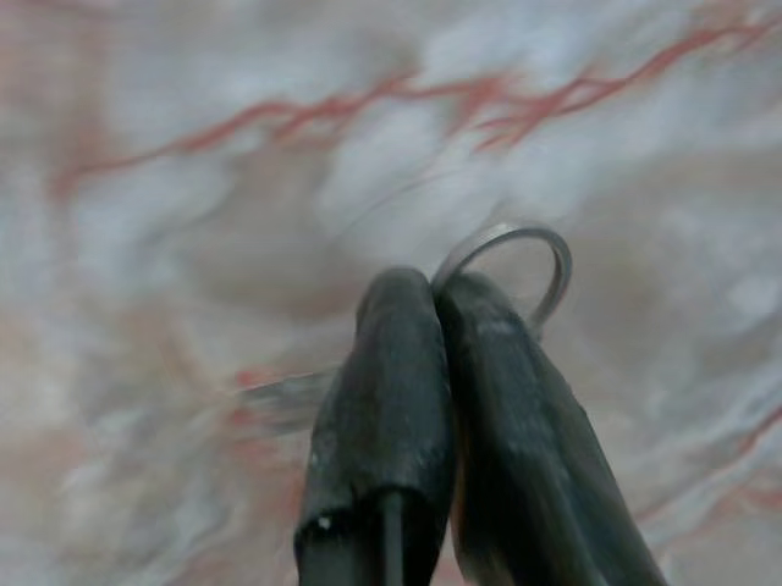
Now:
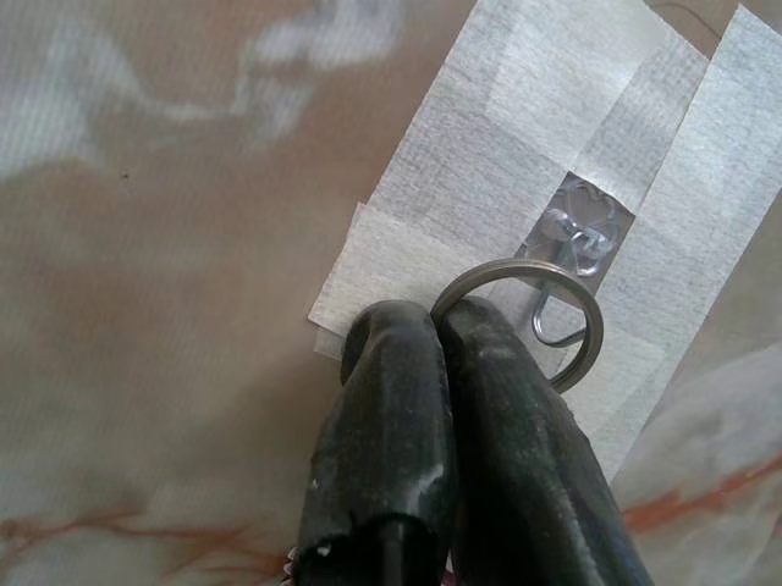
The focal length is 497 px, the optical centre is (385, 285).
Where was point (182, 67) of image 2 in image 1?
out of view
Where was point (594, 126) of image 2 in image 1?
out of view
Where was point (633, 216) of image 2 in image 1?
out of view
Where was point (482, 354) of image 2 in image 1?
on the gripper
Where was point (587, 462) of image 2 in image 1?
on the gripper
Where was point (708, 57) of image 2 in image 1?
out of view
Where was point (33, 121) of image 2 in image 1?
out of view
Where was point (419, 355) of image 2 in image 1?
on the gripper
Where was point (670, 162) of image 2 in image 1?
out of view
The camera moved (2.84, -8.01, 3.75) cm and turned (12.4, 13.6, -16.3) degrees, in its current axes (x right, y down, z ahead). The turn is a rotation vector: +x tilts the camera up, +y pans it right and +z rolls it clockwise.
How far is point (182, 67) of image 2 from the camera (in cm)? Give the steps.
Same point in image 1: out of view, so can't triangulate
Estimated depth ≈ 9.0 cm
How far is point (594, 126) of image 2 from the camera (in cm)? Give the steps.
Same point in image 1: out of view, so can't triangulate
Estimated depth ≈ 11.0 cm
